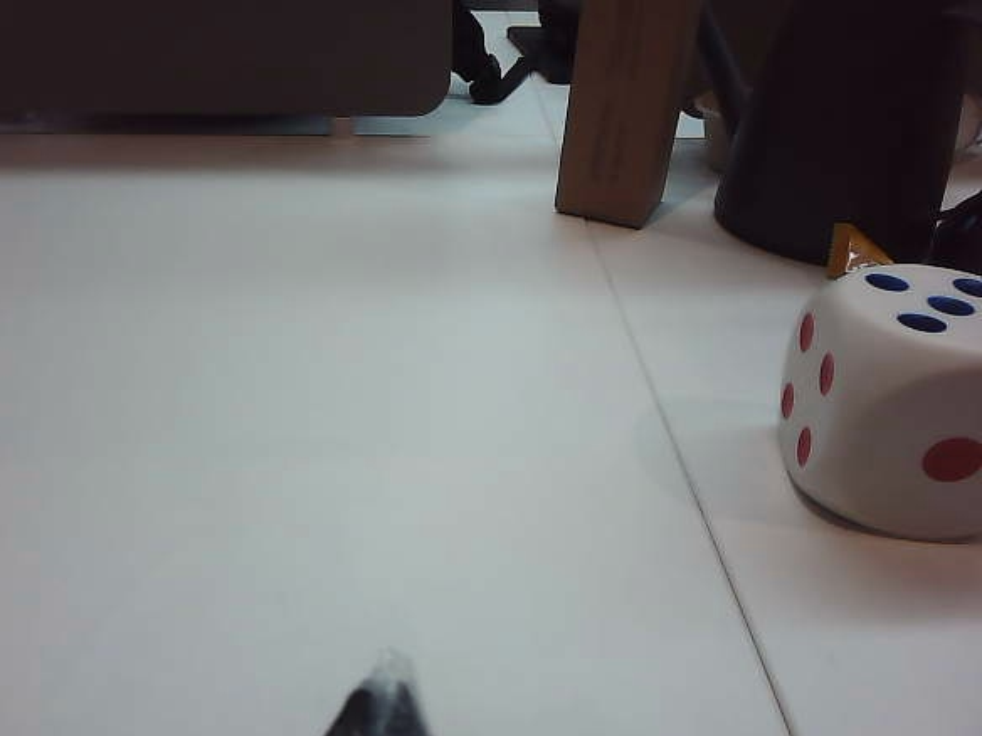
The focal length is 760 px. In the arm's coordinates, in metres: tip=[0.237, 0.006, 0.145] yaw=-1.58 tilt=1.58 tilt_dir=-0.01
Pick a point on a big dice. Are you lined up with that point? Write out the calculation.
Big dice: at (890, 405)
Where the gripper would land if it went straight down: below the image
Offset right in the image ≈ 0.156 m
Offset up in the image ≈ 0.168 m
Image right, in the arm's axes = (cos(yaw), sin(yaw)) = (cos(-1.58), sin(-1.58)) = (-0.009, -1.000)
Image up, in the arm's axes = (-sin(yaw), cos(yaw)) = (1.000, -0.009)
Move = offset right · image right + offset up · image up = 0.156 · (-0.009, -1.000) + 0.168 · (1.000, -0.009) = (0.167, -0.158) m
Target = tip + move = (0.237, 0.006) + (0.167, -0.158) = (0.404, -0.152) m
Distance to move = √(0.167² + (-0.158)²) = 0.230 m
Lined up (within 0.02 m)? 0.230 ≥ 0.02, so no
